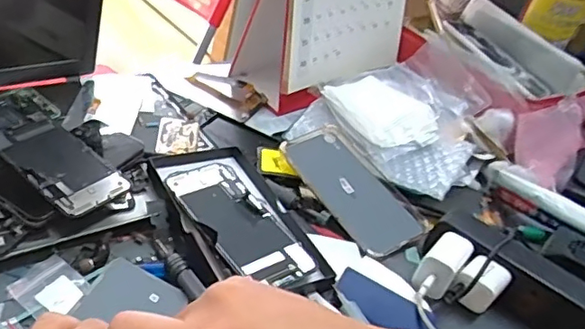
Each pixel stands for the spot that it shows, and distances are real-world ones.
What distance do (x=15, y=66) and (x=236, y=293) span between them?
47.9 centimetres

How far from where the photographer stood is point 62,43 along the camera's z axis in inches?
26.05

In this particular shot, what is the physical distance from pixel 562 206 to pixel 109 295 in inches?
17.32

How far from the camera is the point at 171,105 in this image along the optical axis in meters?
0.642

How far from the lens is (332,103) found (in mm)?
673

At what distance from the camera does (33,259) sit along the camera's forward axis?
43.1 centimetres

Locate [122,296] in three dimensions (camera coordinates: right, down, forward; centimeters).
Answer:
(-13.3, 10.4, 41.7)

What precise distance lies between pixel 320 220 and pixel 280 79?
0.216 meters

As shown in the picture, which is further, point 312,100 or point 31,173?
point 312,100

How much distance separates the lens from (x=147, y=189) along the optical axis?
0.510m

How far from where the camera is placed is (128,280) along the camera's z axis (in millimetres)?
431

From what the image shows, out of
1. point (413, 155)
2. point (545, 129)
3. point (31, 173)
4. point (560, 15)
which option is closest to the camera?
point (31, 173)

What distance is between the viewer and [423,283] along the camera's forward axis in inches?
20.11

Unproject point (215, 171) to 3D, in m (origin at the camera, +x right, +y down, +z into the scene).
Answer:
(-0.075, 0.007, 0.535)

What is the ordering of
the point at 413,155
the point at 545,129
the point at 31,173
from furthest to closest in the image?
the point at 545,129 → the point at 413,155 → the point at 31,173

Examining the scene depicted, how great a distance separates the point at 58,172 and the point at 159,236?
10.6 cm

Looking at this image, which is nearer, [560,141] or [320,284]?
[320,284]

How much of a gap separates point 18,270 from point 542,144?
1.871ft

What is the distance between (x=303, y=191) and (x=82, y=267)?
9.12 inches

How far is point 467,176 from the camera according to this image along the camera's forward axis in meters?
0.647

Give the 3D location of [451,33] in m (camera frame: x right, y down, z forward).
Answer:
(0.193, -0.165, 0.803)

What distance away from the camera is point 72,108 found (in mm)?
561

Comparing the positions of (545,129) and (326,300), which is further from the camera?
(545,129)
